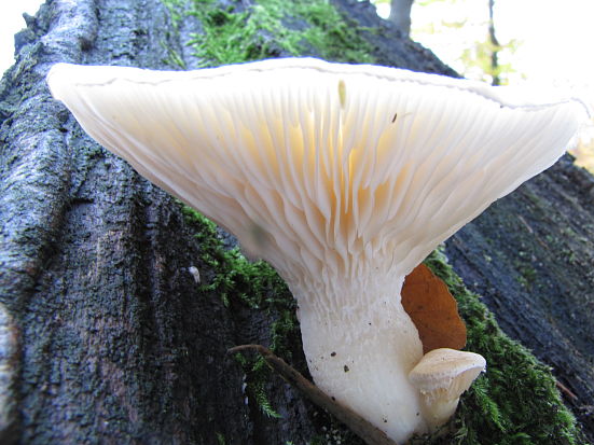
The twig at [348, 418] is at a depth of 4 inches.
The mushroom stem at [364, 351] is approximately 1 inch in width.
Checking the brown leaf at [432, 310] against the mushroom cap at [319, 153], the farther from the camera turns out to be the brown leaf.
